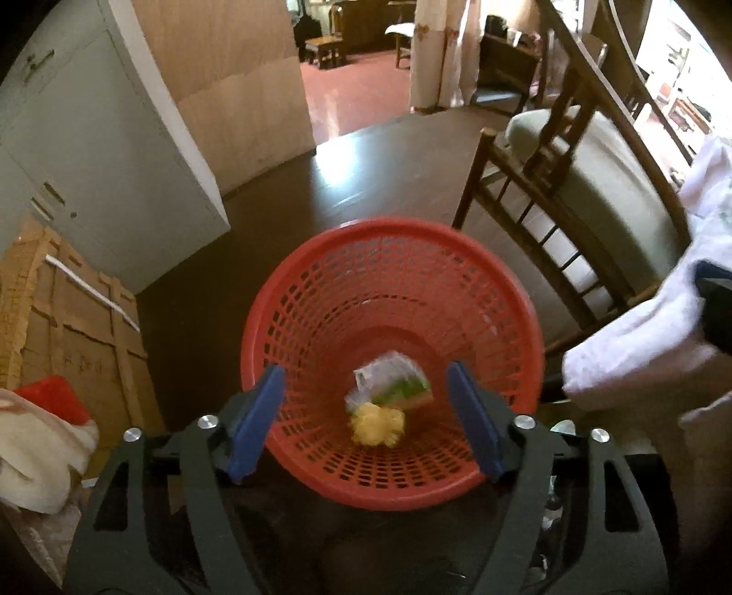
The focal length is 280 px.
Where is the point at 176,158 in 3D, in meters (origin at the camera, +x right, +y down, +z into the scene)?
(-0.534, -0.378, 0.593)

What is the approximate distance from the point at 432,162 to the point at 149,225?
114.2 centimetres

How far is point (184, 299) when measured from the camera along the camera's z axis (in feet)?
2.695

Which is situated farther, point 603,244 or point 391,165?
point 391,165

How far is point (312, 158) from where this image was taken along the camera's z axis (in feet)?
3.938

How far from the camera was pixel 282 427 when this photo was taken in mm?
176

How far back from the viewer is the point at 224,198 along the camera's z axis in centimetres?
107.7

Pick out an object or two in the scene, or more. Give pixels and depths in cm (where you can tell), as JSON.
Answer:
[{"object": "grey cabinet", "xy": [92, 160]}, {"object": "yellow foam net", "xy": [378, 424]}, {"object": "red mesh basket", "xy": [320, 256]}, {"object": "pale cushion", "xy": [572, 183], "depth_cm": 37.3}]

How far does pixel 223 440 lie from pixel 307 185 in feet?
3.769

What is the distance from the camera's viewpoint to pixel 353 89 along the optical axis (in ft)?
5.554

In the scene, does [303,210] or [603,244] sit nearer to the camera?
[603,244]

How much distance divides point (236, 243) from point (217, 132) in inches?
20.56

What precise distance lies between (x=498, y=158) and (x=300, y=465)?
1.960ft

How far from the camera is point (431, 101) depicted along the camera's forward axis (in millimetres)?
1405

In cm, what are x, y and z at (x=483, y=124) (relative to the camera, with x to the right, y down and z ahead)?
(65.5, -93.9, 127.1)

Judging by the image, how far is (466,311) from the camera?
0.758ft

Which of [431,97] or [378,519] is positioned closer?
[378,519]

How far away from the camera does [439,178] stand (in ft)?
3.528
